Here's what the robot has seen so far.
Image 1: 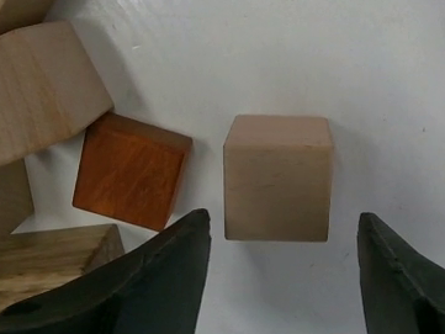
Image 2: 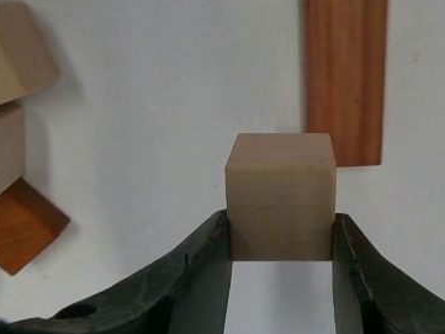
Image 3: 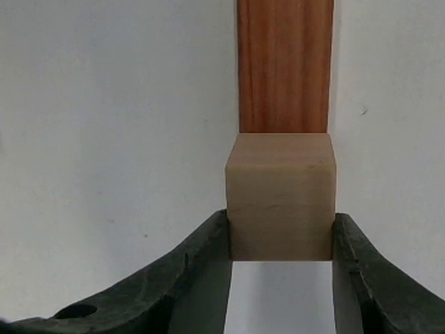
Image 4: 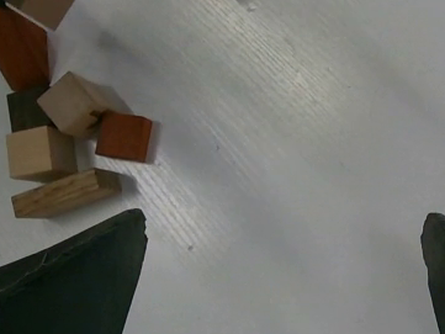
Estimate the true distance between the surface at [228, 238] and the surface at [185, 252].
approximately 3.0 cm

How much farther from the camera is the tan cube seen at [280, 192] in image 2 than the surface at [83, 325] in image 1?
5.9 cm

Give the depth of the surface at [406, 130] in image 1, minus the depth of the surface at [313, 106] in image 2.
-2.8 cm

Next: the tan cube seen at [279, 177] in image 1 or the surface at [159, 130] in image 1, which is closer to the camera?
the tan cube seen at [279, 177] in image 1

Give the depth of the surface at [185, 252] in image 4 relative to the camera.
approximately 32.5 cm

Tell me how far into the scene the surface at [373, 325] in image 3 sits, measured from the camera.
approximately 6.6 cm

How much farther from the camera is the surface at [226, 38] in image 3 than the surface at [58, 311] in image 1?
8.6 cm

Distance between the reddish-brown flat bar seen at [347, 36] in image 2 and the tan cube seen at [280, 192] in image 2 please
approximately 7.1 cm

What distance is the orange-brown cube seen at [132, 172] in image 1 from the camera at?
approximately 15.4 cm

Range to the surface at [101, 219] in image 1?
approximately 17.8 cm

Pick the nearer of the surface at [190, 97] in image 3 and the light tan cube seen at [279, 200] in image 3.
the light tan cube seen at [279, 200] in image 3

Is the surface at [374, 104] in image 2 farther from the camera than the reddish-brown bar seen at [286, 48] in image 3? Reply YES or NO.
YES

